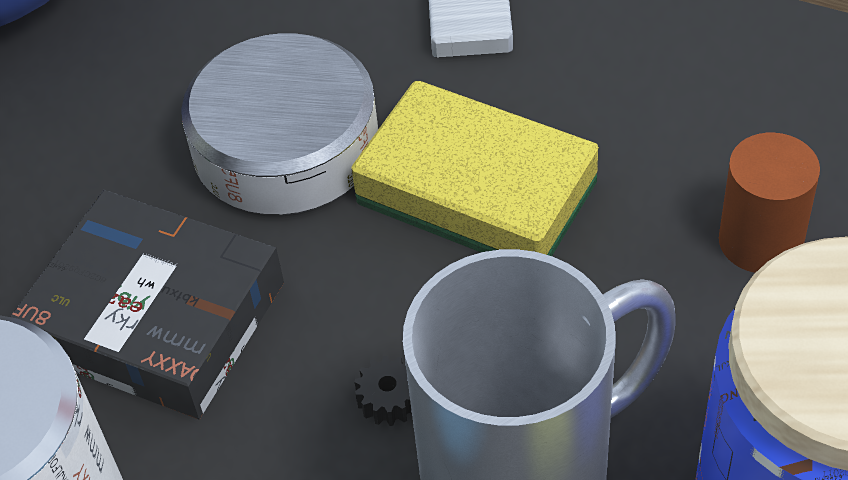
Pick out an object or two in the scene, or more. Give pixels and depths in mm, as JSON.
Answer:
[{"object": "cylinder", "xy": [767, 198], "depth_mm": 603}, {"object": "mug", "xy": [523, 365], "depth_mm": 569}]

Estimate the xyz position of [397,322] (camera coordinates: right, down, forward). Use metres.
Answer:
(-0.011, 0.034, 0.637)

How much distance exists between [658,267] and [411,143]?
0.118 meters

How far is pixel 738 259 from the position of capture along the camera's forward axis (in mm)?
640

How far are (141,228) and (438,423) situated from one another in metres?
0.203

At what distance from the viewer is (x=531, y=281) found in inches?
20.72

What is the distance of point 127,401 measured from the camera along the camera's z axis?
621mm

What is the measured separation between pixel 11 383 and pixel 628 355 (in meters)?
0.249

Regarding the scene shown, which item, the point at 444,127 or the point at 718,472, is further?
the point at 444,127

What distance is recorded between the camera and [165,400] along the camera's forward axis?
2.010 feet

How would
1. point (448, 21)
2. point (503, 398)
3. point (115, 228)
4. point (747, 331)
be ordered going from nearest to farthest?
point (747, 331) → point (503, 398) → point (115, 228) → point (448, 21)

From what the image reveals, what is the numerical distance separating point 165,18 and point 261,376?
220 millimetres

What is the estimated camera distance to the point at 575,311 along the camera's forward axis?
1.722 feet

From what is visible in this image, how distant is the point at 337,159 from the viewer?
656 millimetres

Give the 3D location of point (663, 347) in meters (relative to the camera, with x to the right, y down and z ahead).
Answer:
(0.087, 0.039, 0.559)

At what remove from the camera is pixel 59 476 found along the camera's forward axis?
493mm

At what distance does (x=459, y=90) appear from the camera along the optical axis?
0.715 meters

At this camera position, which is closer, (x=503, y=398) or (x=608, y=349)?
(x=608, y=349)
